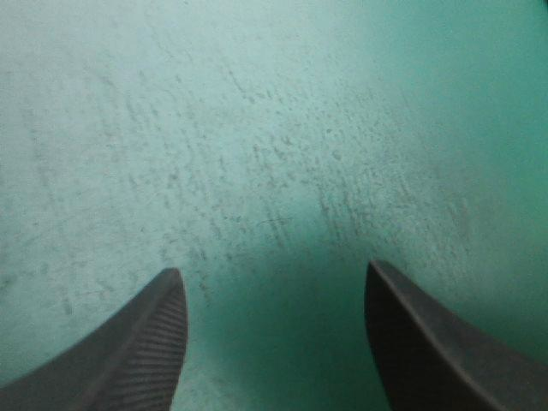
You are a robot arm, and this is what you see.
1. I need to know which is nearer the camera, the surface at x=423, y=178 or the teal-green cover at x=258, y=128.
The teal-green cover at x=258, y=128.
2. I'd like the distance from the camera to the surface at x=142, y=163. [cm]
29.0 centimetres.
3. Can you estimate how far the surface at x=413, y=366 is from the teal-green cover at x=258, y=128? [cm]
27.8 centimetres.
4. Which is more close to camera, the surface at x=519, y=323 or the surface at x=413, y=366?
The surface at x=413, y=366.
